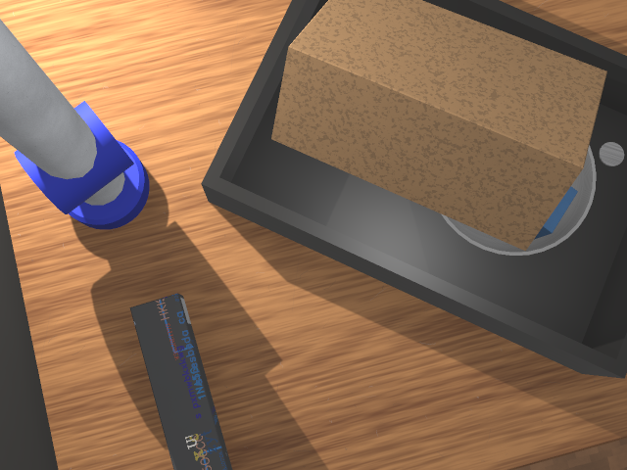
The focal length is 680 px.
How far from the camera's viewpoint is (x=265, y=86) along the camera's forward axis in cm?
58.4

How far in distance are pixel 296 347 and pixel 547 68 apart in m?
0.31

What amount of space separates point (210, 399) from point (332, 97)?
0.28 meters

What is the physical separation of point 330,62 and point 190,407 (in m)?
0.31

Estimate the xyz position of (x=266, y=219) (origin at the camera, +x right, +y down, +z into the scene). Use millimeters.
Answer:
(-41, -13, 588)

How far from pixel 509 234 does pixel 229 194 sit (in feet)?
0.73

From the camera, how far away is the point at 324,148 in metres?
0.53

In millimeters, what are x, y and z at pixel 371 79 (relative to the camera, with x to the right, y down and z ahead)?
(40, -106, 467)

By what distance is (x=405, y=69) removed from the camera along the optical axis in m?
0.48

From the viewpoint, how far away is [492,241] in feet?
2.04

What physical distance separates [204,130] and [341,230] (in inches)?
6.40

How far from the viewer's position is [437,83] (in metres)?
0.48

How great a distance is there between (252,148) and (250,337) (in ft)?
0.58

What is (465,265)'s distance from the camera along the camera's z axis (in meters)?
0.64

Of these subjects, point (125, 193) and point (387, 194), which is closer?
point (125, 193)

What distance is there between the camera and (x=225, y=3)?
2.187ft

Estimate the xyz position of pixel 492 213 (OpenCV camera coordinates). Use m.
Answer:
(0.131, -0.015, 0.503)

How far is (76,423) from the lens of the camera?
0.60 metres

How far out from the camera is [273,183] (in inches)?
25.17
